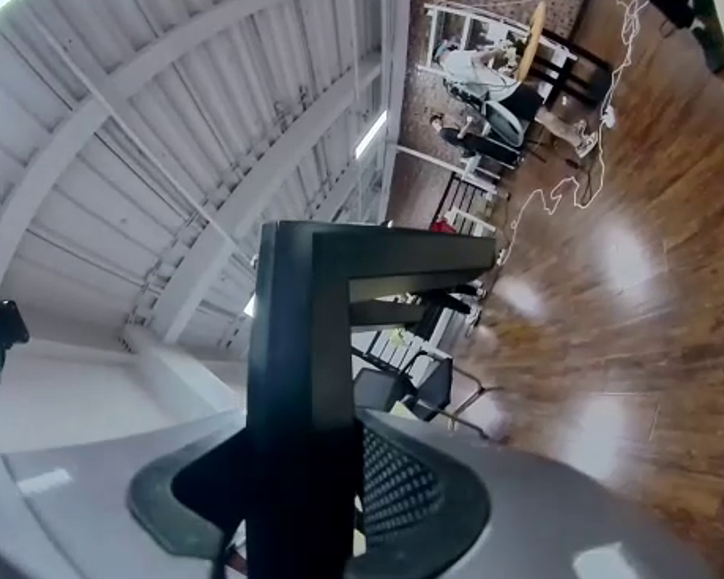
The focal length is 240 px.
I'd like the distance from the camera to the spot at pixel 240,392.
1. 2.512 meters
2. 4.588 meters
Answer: 1
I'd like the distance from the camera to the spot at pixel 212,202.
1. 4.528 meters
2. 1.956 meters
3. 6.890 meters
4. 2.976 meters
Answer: 2
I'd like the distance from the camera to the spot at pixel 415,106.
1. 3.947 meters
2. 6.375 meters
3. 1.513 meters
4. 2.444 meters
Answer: 1
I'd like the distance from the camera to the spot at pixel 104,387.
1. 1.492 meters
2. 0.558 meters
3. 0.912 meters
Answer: 3
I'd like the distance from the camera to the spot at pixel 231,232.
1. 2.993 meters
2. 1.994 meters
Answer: 2
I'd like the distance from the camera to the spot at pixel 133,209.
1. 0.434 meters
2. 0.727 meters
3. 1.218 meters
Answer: 3
